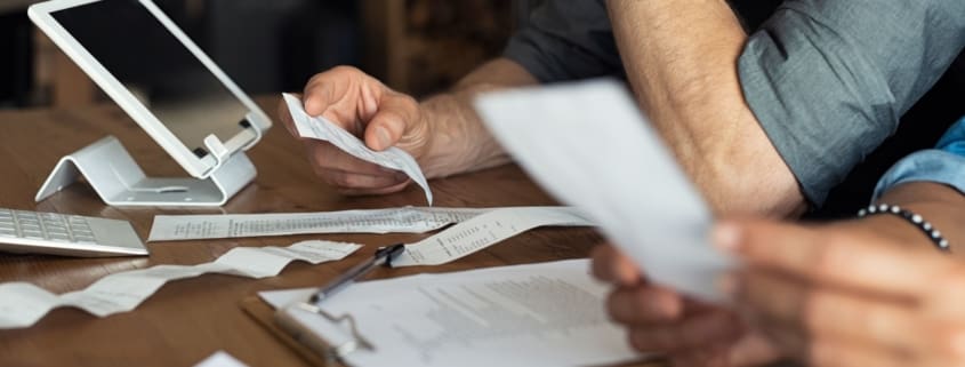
- In three-dimensional space, how far apart are the crumpled receipt at x=354, y=143 and the ballpoint pen at x=359, y=271? Tell me briefly.
- Just about 0.27 metres.
- which is nearer, the black beaded bracelet at x=909, y=218 or the white paper document at x=308, y=224
Answer in a sentence.
- The black beaded bracelet sits closer.
- Depth reading at the ballpoint pen? Answer in a sentence.
- The depth is 1.37 metres.
